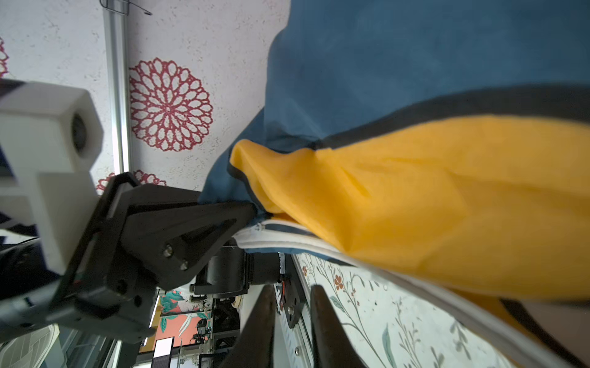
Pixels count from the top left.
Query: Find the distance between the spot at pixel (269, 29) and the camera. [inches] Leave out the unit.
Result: 20.2
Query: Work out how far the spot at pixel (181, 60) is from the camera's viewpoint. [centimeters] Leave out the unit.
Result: 48.8
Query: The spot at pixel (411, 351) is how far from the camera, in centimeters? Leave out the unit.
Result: 15.3
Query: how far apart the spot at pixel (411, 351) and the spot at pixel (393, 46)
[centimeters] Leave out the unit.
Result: 18.9
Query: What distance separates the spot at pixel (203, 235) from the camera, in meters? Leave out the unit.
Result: 0.156
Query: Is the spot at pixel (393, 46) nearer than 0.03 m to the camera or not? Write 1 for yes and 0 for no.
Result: 0
